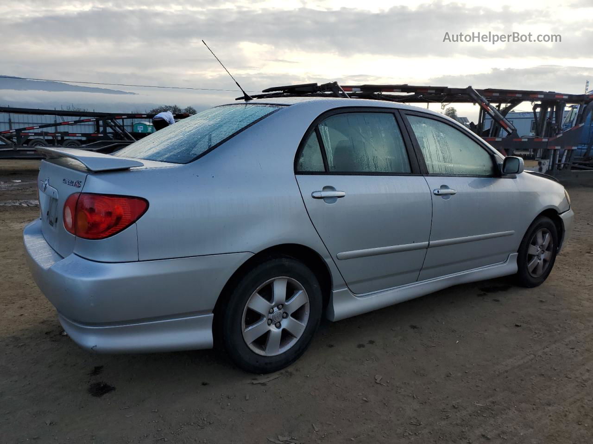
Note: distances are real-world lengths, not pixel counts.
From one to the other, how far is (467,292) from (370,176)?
1.81m

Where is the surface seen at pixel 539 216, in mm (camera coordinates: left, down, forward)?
(-2122, -51, 4199)

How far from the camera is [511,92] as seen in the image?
11.8m

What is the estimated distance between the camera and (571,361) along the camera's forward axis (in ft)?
9.63

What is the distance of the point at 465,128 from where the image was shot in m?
3.66

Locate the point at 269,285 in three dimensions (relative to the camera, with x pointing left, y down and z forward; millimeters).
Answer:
(145, 344, 2619)

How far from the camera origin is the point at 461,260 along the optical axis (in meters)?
3.61

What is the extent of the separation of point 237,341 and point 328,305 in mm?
659

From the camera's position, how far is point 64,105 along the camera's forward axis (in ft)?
105

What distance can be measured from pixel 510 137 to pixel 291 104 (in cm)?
988

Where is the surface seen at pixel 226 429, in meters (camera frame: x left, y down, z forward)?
(0.32, 0.97, 2.24)

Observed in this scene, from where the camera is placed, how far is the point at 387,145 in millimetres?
3188

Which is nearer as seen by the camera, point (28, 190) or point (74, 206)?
point (74, 206)

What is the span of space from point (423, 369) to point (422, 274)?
0.77 meters

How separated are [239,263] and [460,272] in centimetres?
200

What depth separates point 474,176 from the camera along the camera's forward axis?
3.65 meters

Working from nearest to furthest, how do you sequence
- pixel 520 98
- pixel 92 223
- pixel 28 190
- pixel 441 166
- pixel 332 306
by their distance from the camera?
1. pixel 92 223
2. pixel 332 306
3. pixel 441 166
4. pixel 28 190
5. pixel 520 98

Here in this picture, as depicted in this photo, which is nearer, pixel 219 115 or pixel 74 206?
pixel 74 206

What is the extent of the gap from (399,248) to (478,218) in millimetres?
856

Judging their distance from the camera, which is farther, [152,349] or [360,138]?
[360,138]

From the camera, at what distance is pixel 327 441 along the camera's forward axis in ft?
7.09

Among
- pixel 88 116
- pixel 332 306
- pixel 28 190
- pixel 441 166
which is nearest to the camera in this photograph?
pixel 332 306

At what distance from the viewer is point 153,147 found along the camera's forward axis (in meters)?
2.95
